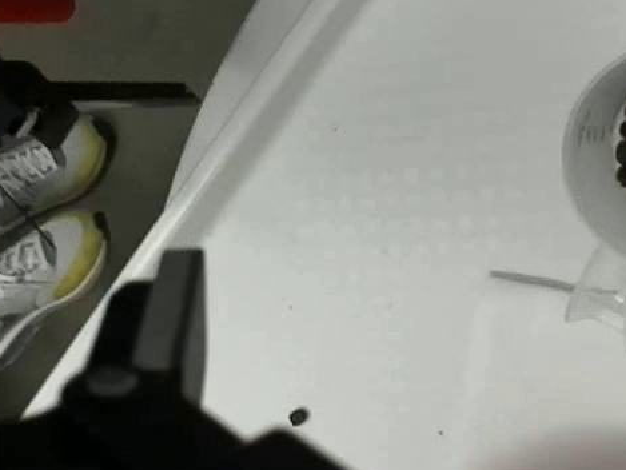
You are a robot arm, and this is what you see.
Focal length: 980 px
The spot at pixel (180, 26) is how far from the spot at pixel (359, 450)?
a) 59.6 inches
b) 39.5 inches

b

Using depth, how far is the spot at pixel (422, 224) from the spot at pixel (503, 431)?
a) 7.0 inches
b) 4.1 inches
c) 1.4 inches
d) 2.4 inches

b

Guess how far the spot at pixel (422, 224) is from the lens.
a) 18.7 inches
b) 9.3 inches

a

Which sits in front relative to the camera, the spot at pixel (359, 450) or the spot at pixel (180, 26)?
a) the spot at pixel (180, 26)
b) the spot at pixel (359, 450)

b

